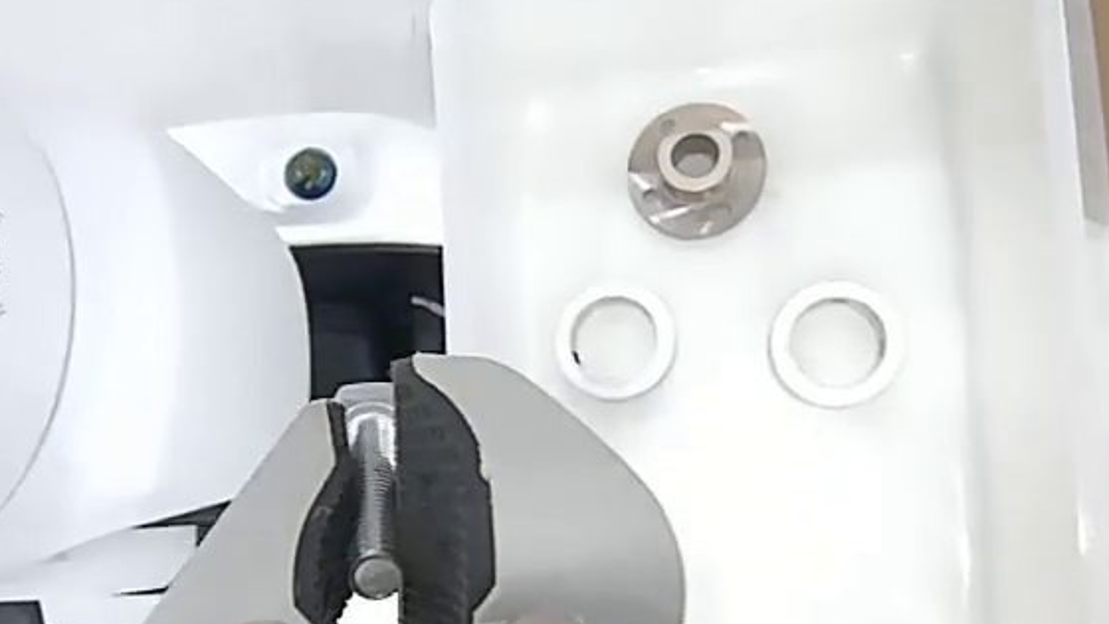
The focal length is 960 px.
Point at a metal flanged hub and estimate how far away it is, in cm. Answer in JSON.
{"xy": [694, 161], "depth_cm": 39.3}
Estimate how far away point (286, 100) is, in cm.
116.3
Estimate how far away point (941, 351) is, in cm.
37.0
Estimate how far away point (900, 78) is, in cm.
37.9
